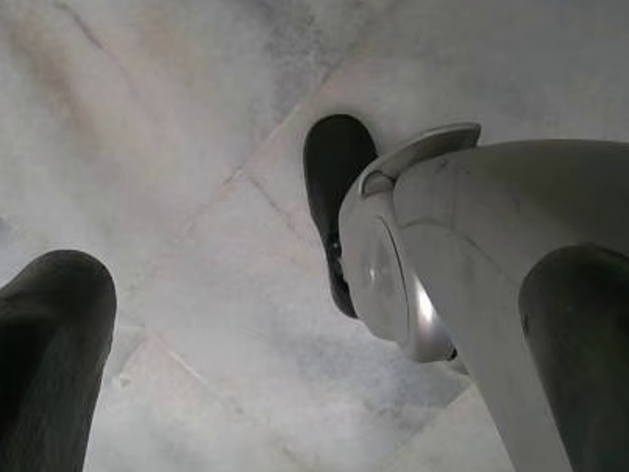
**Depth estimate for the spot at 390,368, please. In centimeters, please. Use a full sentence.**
In camera coordinates, the spot at 390,368 has a depth of 61.9 centimetres.

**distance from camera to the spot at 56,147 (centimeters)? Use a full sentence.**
From the lens, the spot at 56,147 is about 57.5 centimetres away.

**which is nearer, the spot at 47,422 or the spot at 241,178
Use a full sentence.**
Of the spot at 47,422 and the spot at 241,178, the shallower in depth is the spot at 47,422.

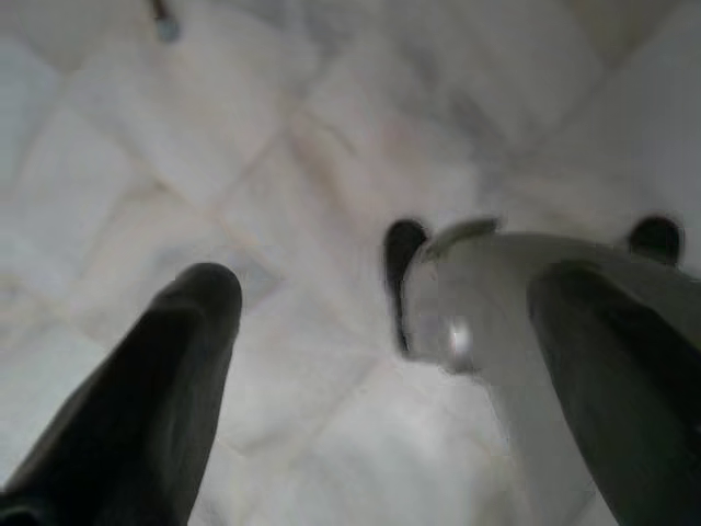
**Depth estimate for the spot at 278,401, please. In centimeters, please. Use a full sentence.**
In camera coordinates, the spot at 278,401 has a depth of 62.2 centimetres.

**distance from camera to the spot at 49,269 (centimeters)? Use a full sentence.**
From the lens, the spot at 49,269 is about 61.4 centimetres away.

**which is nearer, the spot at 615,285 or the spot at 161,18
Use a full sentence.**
Of the spot at 615,285 and the spot at 161,18, the shallower in depth is the spot at 615,285.

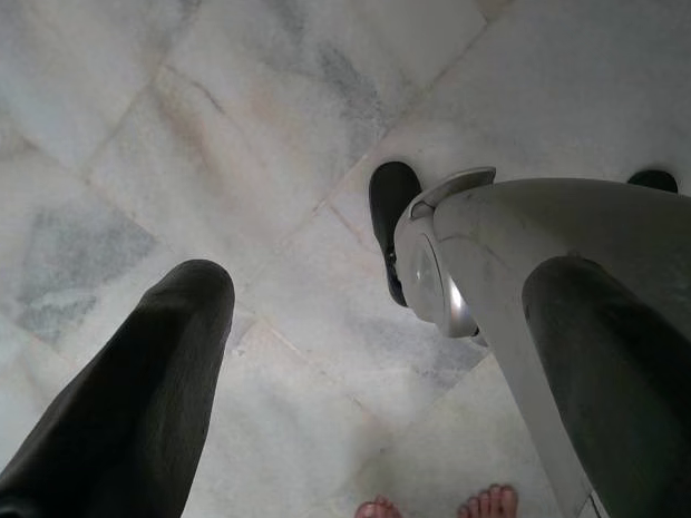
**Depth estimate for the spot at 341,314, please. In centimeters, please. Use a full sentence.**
In camera coordinates, the spot at 341,314 has a depth of 61.5 centimetres.

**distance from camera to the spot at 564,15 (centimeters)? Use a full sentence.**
From the lens, the spot at 564,15 is about 52.6 centimetres away.

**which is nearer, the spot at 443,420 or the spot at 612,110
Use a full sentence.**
Of the spot at 443,420 and the spot at 612,110, the shallower in depth is the spot at 612,110.

